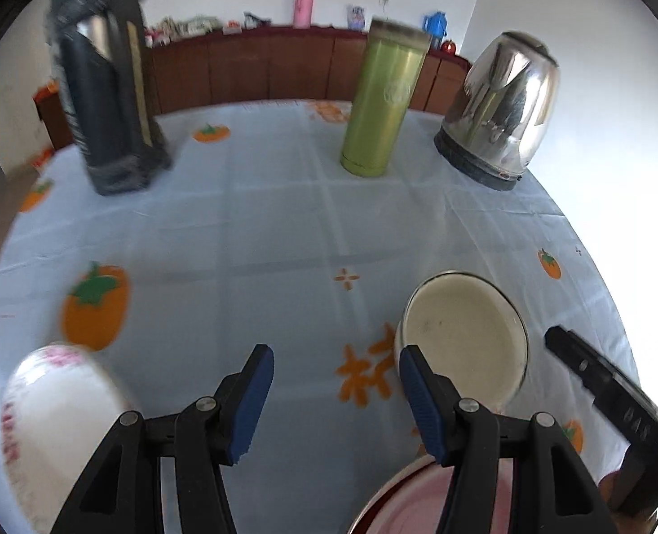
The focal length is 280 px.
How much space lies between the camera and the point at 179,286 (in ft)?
0.682

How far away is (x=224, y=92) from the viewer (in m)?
1.537

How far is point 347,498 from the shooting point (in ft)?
0.443

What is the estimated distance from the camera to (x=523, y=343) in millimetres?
163

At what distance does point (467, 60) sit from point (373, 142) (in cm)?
230.0

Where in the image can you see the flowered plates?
(58, 414)

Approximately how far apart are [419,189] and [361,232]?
4.55 inches

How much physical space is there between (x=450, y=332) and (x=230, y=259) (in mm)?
198

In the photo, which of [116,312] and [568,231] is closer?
[116,312]

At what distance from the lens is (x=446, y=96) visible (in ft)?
5.804

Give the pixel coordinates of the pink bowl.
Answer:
(404,522)

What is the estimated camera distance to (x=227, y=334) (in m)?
0.192

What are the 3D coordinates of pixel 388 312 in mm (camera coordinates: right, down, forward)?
(48, 36, 219)

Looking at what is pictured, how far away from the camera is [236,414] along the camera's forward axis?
0.076m

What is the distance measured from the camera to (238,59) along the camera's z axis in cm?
136.5

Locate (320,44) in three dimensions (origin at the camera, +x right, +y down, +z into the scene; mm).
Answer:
(-68, -1471, 1379)

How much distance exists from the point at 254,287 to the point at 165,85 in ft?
6.657

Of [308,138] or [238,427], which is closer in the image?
[238,427]

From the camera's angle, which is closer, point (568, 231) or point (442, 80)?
point (568, 231)
